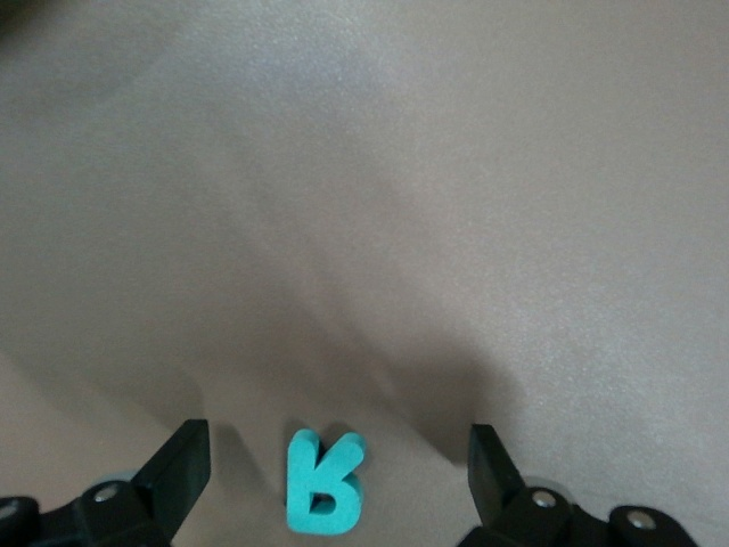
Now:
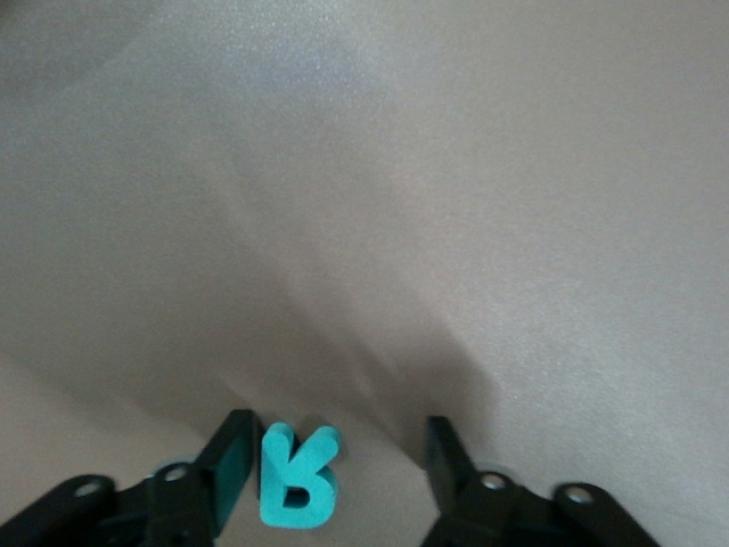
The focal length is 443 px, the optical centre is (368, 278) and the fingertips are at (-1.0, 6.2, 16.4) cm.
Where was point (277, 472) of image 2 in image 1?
[303, 478]
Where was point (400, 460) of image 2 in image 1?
[425, 467]
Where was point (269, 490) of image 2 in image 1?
[295, 496]
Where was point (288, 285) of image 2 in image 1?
[312, 293]
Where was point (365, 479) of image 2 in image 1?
[390, 485]
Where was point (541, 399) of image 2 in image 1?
[567, 405]
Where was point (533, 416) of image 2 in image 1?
[559, 422]
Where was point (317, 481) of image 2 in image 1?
[342, 487]
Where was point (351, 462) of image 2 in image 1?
[376, 469]
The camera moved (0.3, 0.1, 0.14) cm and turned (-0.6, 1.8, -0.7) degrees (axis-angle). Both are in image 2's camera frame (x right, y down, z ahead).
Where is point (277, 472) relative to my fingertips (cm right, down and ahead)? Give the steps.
Match in image 1: (303, 478)
Lens distortion: small
With the camera's turn undone = (303, 478) rotated by (0.6, -1.8, 0.7) degrees = (287, 473)
Parallax in x = 287 − 277 = 10 px
Pixels from centre = 287 − 368 = -81 px
Depth = (focal length × move right − pixels from centre × move ahead) ÷ parallax = (443 × 0.3 − (-81) × 0.14) ÷ 10 = (132.9 − (-11.34)) ÷ 10 = 144.24 ÷ 10 = 14.4 cm
Right of the camera = (x − centre x) × depth ÷ focal length = (277 − 368) × 14.4 ÷ 443 = -3.0 cm
Down from the camera = (y − centre y) × depth ÷ focal length = (472 − 278) × 14.4 ÷ 443 = 6.3 cm
Offset = (right, down, depth) − fingertips = (-3.0, 6.3, 14.4) − (-1.0, 6.2, 16.4) = (-2.0, 0.1, -2.0) cm
Between the fingers? yes
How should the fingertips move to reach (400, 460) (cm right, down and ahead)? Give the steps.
Match in image 1: (425, 467)
Lens distortion: small
With the camera's turn undone = (425, 467) rotated by (0.6, -1.8, 0.7) degrees = (408, 461)
Parallax in x = 408 − 400 = 8 px, too small to triangulate
Depth ≈ 15.1 cm
Right of the camera = (x − centre x) × depth ÷ focal length = (400 − 368) × 15.1 ÷ 443 = 1.1 cm
Down from the camera = (y − centre y) × depth ÷ focal length = (460 − 278) × 15.1 ÷ 443 = 6.2 cm
Offset = (right, down, depth) − fingertips = (1.1, 6.2, 15.1) − (-1.0, 6.2, 16.4) = (2.1, 0.0, -1.3) cm
Between the fingers? maybe
